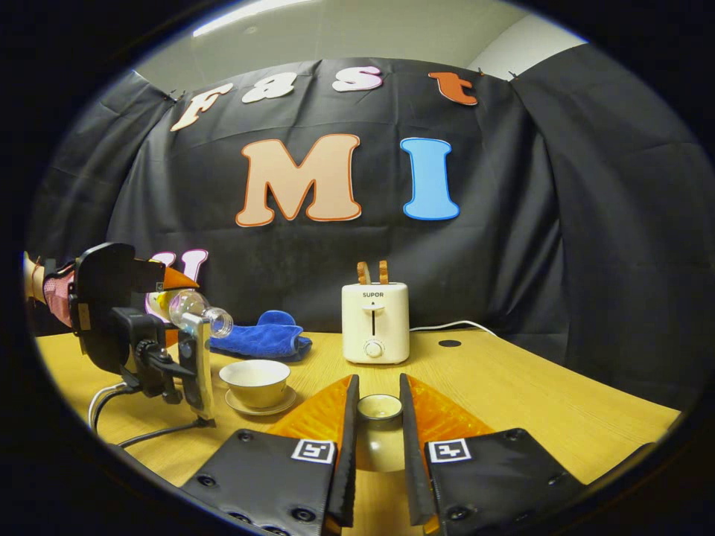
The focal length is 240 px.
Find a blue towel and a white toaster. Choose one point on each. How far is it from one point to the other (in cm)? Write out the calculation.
Blue towel: pixel (264, 341), depth ≈ 42.6 cm
White toaster: pixel (376, 300), depth ≈ 41.1 cm
Difference across the image ≈ 25.2 cm
Depth difference = 42.6 - 41.1 = 1.5 cm
Distance = √(difference across the image² + depth difference²) = √(25.2² + 1.5²) = 25.2 cm
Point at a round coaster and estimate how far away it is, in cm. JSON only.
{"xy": [234, 403], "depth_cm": 20.4}
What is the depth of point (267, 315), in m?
0.560
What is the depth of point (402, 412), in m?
0.104
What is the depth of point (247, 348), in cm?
39.5
